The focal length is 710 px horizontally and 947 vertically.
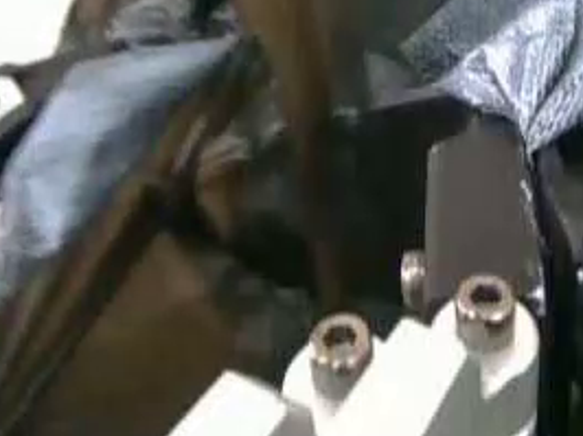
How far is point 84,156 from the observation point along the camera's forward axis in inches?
9.75

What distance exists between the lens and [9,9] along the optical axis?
584 millimetres

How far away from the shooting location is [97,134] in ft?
0.814

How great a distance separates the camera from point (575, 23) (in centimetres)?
9.8
